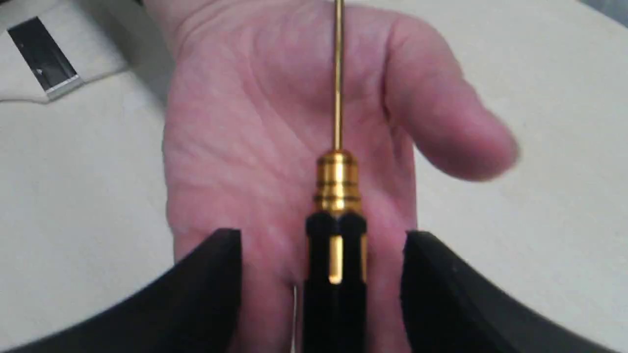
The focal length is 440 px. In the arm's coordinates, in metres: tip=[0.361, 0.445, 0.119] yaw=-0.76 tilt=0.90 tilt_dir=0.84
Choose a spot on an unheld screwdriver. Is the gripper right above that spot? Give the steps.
Unheld screwdriver: pixel (336, 181)
Going straight down, the gripper lands at: (322, 262)
Offset right in the picture ~ 0.003 m
Offset up in the picture ~ 0.018 m
Picture right, in the arm's axes = (cos(yaw), sin(yaw)) = (cos(-0.76), sin(-0.76)) = (0.725, -0.689)
Picture up, in the arm's axes = (-sin(yaw), cos(yaw)) = (0.689, 0.725)
Move = offset right * picture right + offset up * picture up = 0.003 * (0.725, -0.689) + 0.018 * (0.689, 0.725) = (0.015, 0.011) m
Target = tip + move = (0.361, 0.445) + (0.015, 0.011) = (0.376, 0.456) m
Length of the move = sqrt(0.015**2 + 0.011**2) = 0.019 m
Lined up (within 0.02 m)? 0.019 < 0.02, so yes
